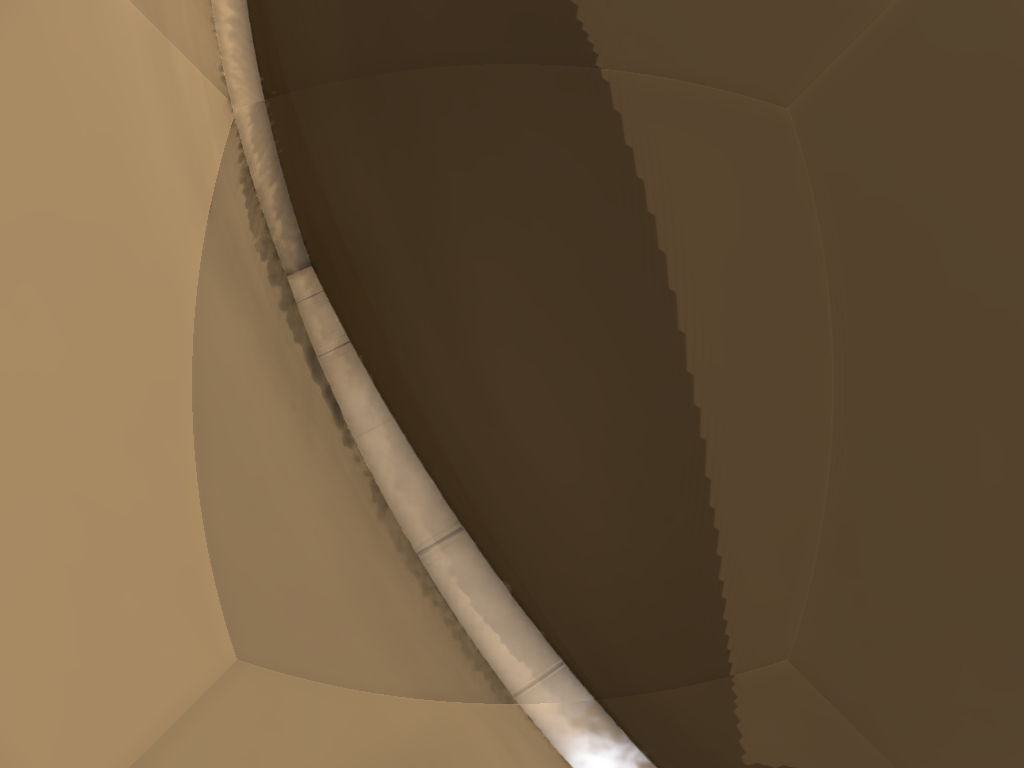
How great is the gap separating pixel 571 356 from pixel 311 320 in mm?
1139

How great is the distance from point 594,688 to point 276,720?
1.930ft

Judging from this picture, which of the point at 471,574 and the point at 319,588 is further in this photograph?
the point at 471,574

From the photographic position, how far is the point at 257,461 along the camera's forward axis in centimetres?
7.6

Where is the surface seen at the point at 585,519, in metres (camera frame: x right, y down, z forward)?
(0.038, 0.070, 0.201)

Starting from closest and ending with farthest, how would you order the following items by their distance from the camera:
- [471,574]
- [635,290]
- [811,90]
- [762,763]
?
[811,90], [635,290], [762,763], [471,574]

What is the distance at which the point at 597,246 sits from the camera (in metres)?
0.106

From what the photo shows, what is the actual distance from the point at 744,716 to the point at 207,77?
61.6 cm

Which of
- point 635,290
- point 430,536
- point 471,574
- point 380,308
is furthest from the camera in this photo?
point 430,536

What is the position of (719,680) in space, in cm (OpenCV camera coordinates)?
(10.4, 14.9, 14.7)

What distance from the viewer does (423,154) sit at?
16.8cm

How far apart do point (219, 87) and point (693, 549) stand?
0.748 m

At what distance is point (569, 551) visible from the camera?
24.9 centimetres

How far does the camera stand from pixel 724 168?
0.208 ft

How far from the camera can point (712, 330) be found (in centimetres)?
8.6

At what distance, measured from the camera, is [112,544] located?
0.020 m

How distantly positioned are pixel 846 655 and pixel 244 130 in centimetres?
143.9

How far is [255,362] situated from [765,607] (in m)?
0.194

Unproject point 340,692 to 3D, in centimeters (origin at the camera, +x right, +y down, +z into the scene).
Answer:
(-2.6, 4.7, 4.6)

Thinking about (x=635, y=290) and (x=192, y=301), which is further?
(x=635, y=290)

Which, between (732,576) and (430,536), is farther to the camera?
(430,536)

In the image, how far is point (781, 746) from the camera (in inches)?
4.54

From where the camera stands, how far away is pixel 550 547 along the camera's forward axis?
282 mm
